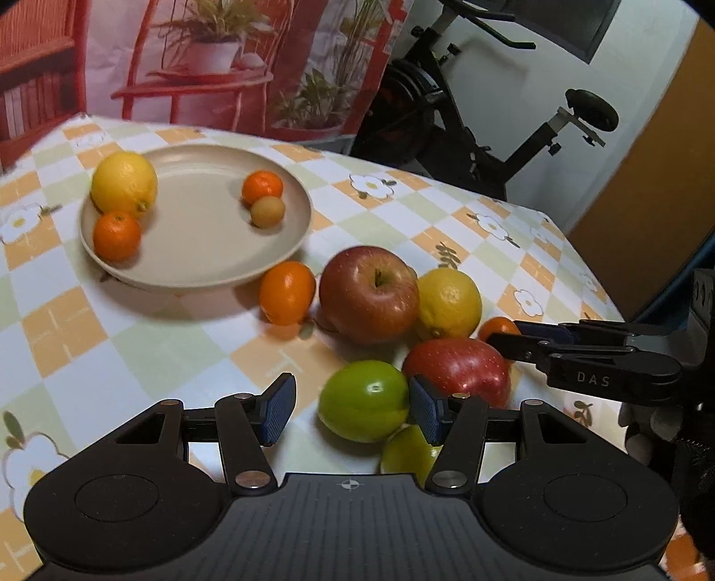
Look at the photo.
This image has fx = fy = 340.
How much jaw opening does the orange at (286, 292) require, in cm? 3.4
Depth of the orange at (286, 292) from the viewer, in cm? 20.1
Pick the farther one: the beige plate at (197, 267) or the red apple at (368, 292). beige plate
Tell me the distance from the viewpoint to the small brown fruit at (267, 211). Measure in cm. 25.9
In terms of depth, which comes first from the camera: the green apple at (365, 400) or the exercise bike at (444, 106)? green apple
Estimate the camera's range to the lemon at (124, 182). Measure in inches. 7.7
